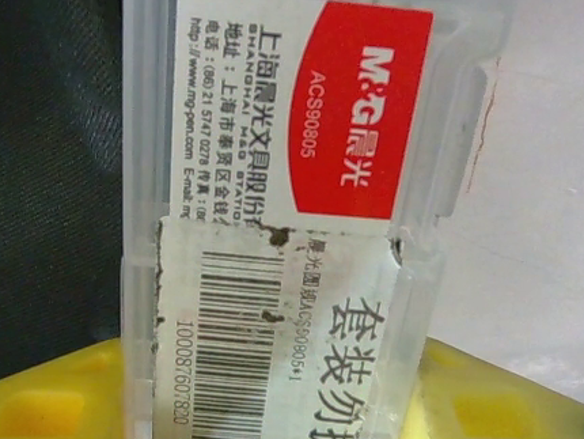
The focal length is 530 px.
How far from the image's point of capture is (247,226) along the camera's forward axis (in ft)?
0.213

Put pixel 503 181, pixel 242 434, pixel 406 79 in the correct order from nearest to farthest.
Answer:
pixel 406 79
pixel 242 434
pixel 503 181

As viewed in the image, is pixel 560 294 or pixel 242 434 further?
pixel 560 294

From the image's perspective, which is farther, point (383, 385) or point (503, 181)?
point (503, 181)

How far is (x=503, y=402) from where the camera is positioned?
7.5 cm

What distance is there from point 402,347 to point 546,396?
0.066 feet

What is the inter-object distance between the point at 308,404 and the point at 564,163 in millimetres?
113

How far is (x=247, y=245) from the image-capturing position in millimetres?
66

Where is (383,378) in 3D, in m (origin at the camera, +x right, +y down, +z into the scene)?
(0.012, 0.022, 0.075)

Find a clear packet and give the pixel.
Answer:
(287,190)

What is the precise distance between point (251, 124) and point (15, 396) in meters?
0.049

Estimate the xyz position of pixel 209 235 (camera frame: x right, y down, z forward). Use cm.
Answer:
(-1.0, 0.2, 6.6)

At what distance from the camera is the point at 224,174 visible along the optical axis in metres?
0.062

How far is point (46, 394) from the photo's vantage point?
2.84 inches

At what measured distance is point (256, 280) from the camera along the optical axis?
6.8 cm

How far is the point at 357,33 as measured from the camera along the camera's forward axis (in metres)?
0.056

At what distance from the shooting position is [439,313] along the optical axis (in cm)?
17.0

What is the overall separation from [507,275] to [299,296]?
0.113 m
